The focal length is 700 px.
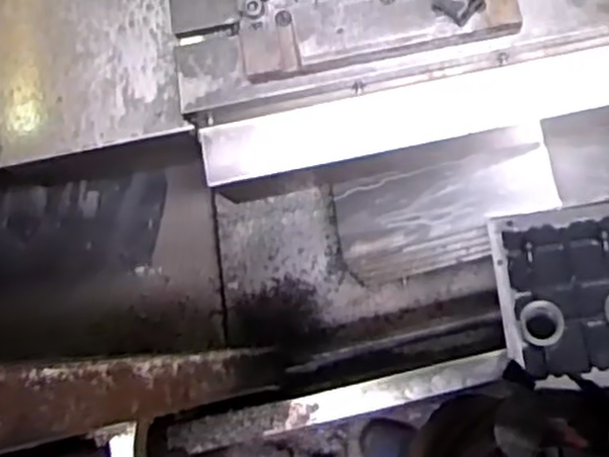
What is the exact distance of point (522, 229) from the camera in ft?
3.11

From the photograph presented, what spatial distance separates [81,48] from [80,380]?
1.855 ft

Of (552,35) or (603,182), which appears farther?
(603,182)

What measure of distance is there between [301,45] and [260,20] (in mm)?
60

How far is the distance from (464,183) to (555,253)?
18.2cm

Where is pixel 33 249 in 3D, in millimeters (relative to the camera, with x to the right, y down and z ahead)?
(-439, 21, 1338)

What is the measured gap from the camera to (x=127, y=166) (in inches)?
52.09

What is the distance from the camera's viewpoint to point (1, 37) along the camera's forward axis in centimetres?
97.4

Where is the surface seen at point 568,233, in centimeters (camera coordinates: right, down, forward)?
(36.2, 1.1, 92.9)

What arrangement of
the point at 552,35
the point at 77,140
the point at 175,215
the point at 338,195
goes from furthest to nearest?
1. the point at 175,215
2. the point at 338,195
3. the point at 77,140
4. the point at 552,35

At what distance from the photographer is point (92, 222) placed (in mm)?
1338

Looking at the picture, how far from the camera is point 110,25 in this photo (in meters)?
0.95

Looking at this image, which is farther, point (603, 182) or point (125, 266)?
point (125, 266)

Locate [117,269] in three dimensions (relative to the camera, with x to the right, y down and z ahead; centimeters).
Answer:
(-30.2, 5.7, 132.2)

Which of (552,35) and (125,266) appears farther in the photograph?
(125,266)

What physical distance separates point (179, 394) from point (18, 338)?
0.77m

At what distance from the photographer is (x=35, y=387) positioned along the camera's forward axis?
0.46m

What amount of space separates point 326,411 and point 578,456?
20.85 inches

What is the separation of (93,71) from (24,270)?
1.679 ft

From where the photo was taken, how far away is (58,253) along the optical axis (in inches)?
52.87

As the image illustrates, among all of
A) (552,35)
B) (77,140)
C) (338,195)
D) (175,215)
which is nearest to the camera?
(552,35)

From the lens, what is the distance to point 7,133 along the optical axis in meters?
0.96

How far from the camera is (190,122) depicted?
2.993 ft
